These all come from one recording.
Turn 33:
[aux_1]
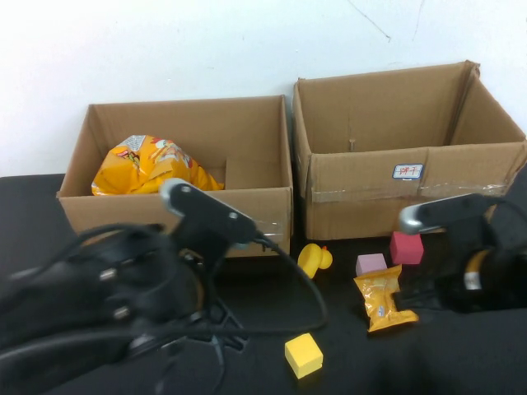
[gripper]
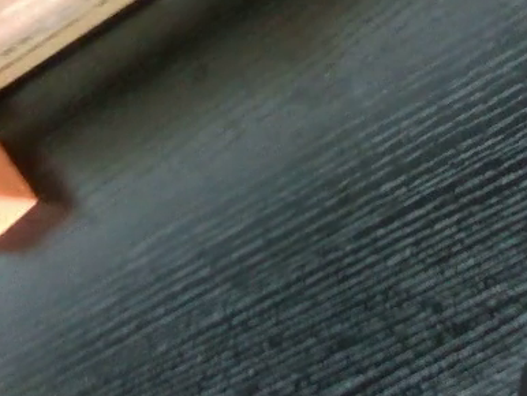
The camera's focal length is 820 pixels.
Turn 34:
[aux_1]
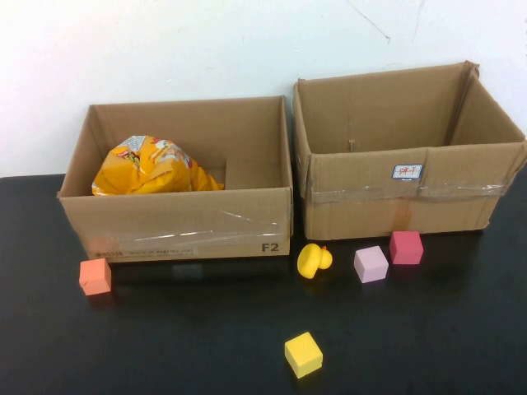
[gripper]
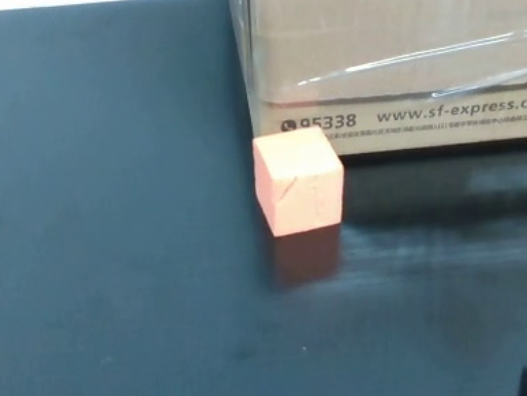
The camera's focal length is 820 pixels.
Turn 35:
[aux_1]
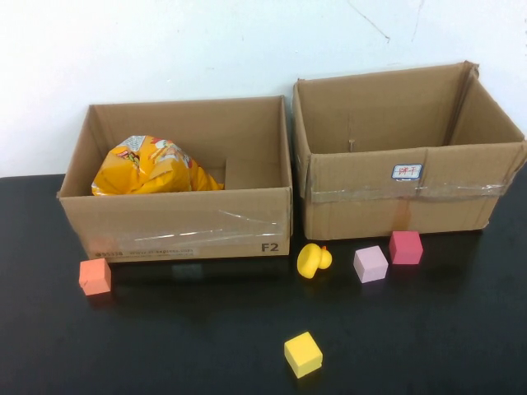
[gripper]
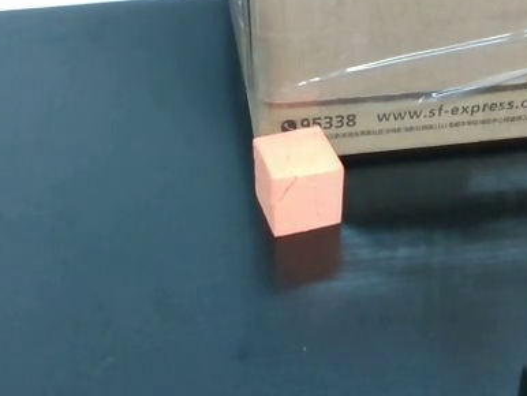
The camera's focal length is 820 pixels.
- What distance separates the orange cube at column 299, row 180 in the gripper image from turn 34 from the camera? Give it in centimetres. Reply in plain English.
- That's 38.3 cm.
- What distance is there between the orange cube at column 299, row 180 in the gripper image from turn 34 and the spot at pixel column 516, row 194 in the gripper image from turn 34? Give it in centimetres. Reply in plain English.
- About 11.8 cm.
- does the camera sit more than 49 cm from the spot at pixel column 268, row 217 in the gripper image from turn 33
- No.
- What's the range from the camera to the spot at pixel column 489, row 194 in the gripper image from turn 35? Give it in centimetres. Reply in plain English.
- Approximately 42.2 cm.
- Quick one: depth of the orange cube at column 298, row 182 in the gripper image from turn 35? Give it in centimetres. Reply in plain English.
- 38.3 cm from the camera.
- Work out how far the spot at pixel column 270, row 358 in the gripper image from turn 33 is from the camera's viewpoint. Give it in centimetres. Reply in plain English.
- Close to 30.4 cm.
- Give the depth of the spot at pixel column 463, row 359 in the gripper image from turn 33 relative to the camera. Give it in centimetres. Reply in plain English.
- About 28.4 cm.
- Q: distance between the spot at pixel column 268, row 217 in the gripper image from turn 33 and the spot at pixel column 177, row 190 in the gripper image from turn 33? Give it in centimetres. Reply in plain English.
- Around 3.8 cm.
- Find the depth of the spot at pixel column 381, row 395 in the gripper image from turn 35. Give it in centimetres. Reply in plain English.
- Looks like 32.9 cm.
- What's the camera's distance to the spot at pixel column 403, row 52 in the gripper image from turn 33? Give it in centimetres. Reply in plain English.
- Maybe 29.8 cm.
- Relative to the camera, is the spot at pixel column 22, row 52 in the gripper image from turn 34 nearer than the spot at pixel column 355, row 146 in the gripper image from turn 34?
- No.
